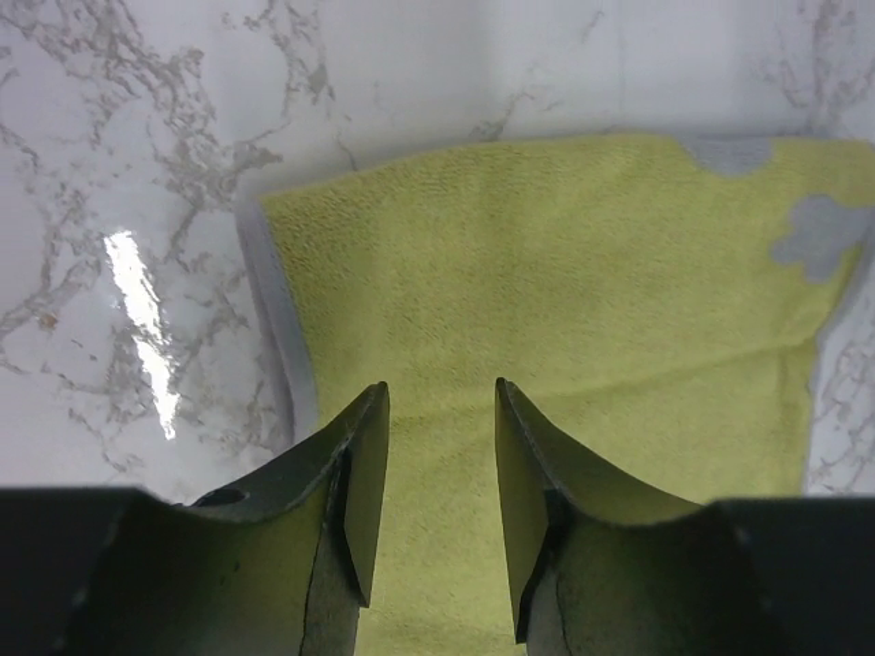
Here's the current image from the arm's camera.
(1) Suppose you drive the end effector forward by 13 centimeters. Would you still come up short of the towel at (651, 280)?
Solution: No
(2) Checking alignment with the towel at (651, 280): does the arm go left or right?
Solution: right
